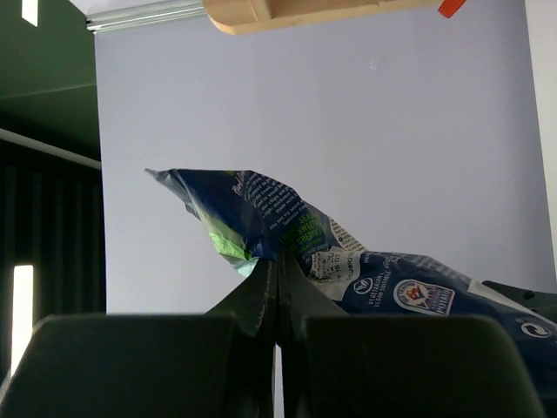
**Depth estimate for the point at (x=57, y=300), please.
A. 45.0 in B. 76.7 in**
B.

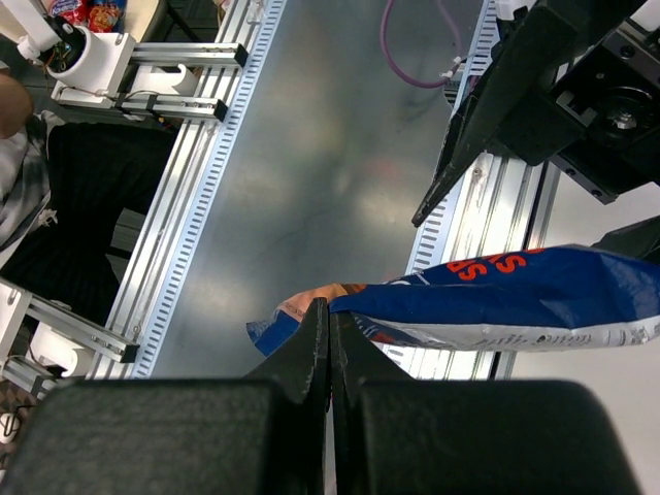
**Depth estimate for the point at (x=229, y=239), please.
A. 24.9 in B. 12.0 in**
A.

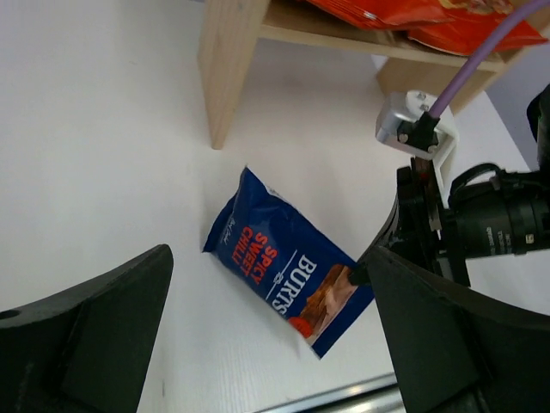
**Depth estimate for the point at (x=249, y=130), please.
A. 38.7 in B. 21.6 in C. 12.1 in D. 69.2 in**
B.

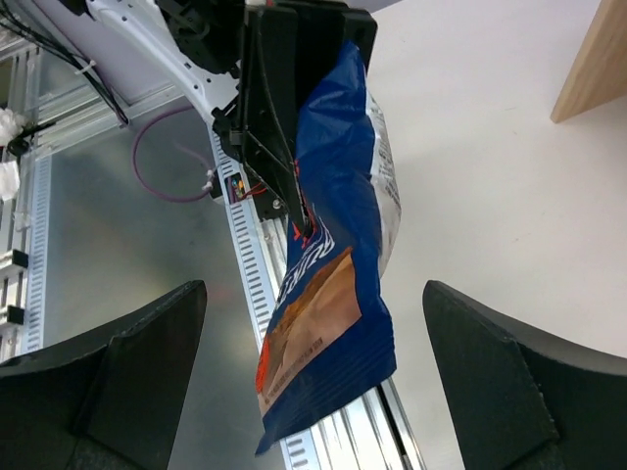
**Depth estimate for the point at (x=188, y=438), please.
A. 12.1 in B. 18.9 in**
B.

